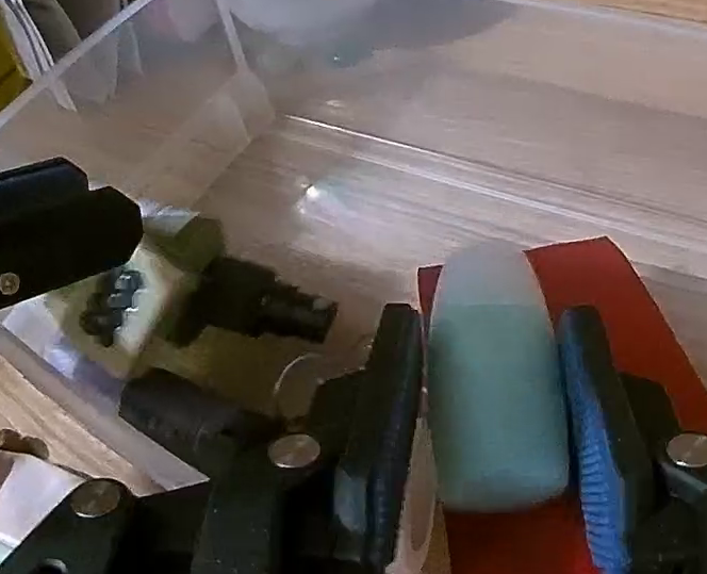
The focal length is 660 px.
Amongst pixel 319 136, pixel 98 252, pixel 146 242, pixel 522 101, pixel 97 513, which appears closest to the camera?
pixel 97 513

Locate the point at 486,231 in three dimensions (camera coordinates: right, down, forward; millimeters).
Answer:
(45, -19, 220)

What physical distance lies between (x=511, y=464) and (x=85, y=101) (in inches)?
7.22

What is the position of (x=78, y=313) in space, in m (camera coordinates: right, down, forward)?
(-0.077, 0.010, 0.174)

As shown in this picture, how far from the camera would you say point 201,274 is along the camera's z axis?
0.608 ft

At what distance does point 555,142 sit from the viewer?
0.209 m

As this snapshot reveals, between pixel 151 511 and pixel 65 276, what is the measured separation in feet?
0.240

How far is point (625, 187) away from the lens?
207 mm

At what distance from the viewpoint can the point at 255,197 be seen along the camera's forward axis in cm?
25.6

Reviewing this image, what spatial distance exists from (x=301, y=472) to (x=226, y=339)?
11.1cm

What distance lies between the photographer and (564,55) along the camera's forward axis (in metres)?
0.178

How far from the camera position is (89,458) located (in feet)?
0.660

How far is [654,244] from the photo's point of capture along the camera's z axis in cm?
20.0

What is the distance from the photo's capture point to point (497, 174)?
23.4 centimetres

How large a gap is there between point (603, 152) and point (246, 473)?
16.6 cm

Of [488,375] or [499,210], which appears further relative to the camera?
[499,210]

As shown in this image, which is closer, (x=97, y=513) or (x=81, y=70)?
(x=97, y=513)

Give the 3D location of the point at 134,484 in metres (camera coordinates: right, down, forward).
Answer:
(-0.069, 0.063, 0.192)

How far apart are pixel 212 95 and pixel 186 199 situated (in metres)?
0.044

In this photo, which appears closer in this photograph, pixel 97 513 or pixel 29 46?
pixel 97 513

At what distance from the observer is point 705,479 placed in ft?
0.232

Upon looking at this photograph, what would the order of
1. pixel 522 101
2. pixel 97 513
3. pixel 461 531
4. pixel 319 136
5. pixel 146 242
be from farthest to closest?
pixel 319 136 → pixel 522 101 → pixel 146 242 → pixel 461 531 → pixel 97 513

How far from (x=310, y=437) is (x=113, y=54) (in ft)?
0.582
